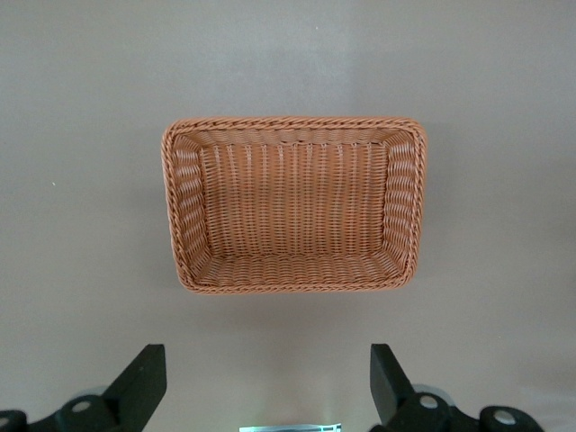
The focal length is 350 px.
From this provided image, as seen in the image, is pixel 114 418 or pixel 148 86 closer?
pixel 114 418

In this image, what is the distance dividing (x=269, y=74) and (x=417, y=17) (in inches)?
8.37

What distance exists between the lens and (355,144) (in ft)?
1.645

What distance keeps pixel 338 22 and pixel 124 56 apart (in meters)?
0.290

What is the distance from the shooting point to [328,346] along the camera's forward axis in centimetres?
60.5

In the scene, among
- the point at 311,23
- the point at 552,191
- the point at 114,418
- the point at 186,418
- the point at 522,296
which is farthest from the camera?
the point at 186,418

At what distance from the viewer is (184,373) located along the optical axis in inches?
23.90

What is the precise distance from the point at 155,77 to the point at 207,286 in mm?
297

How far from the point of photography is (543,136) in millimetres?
520

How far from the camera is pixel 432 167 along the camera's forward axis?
1.724 feet

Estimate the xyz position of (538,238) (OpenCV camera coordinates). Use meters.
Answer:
(0.406, 0.031, 0.567)

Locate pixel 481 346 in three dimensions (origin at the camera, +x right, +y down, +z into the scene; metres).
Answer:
(0.341, 0.226, 0.620)

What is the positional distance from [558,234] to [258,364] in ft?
1.797

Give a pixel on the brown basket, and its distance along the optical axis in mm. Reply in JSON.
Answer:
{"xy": [288, 123], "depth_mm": 440}

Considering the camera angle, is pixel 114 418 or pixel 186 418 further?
pixel 186 418

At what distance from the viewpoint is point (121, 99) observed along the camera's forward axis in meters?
0.477

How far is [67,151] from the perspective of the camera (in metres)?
0.493

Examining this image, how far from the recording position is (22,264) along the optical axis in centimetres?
53.7
